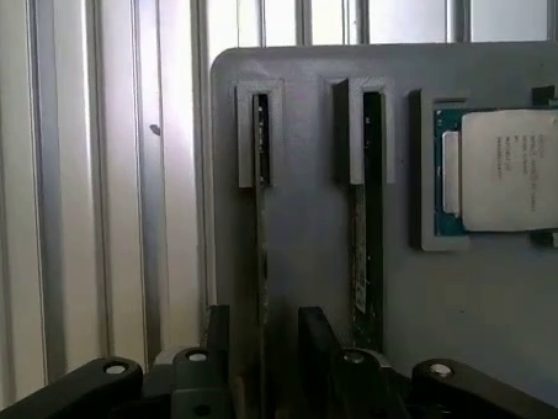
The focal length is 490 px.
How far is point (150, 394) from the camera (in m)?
0.096
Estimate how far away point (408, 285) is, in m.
0.182
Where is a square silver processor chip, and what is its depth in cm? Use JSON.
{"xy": [515, 157], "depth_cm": 16.6}
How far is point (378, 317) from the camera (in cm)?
16.1
